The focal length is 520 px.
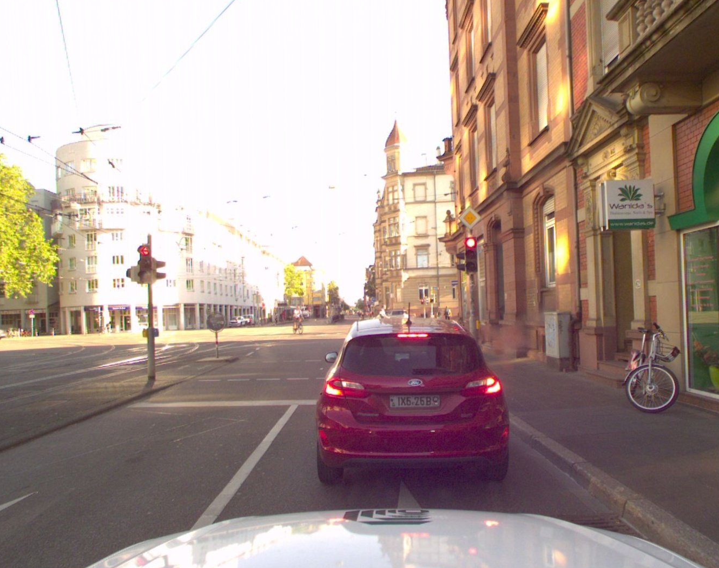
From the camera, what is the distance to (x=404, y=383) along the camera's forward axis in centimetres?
422

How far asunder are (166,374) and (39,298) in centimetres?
6855

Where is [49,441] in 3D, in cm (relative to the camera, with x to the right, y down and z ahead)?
(-382, 192, 652)

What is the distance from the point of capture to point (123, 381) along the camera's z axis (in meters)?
12.1

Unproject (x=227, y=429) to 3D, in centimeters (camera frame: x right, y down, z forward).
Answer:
(-173, 191, 690)

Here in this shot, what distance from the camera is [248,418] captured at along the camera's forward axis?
759 cm

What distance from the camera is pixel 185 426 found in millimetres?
7137

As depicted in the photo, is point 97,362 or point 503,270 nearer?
point 503,270

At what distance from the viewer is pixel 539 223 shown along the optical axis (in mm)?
13568

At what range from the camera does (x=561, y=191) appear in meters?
11.7

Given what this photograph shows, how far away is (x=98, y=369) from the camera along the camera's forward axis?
15.8 metres

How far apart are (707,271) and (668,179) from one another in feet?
4.60

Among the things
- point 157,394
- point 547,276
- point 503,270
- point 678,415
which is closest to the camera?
point 678,415

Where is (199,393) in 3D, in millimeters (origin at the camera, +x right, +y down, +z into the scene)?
(-3099, 2103, 10203)

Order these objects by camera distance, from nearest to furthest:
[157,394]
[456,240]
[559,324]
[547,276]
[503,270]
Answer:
[157,394] < [559,324] < [547,276] < [503,270] < [456,240]

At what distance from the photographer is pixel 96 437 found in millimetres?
6696

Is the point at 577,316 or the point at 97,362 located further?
the point at 97,362

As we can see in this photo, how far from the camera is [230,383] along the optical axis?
455 inches

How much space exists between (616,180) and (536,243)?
4504 millimetres

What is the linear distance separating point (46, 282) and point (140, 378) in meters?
57.5

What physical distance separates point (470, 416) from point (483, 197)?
47.7ft

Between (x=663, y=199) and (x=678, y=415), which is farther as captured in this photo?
(x=663, y=199)

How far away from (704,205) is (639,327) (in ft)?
6.54
